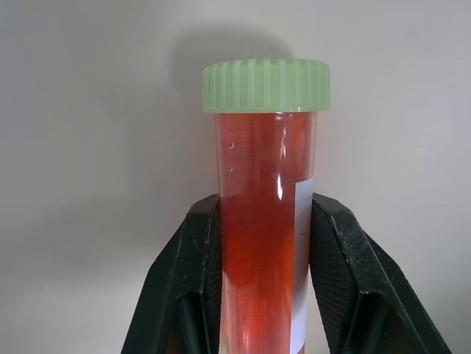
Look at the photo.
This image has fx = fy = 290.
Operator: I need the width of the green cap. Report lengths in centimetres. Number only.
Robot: 1.3
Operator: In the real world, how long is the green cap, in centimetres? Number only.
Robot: 3.5
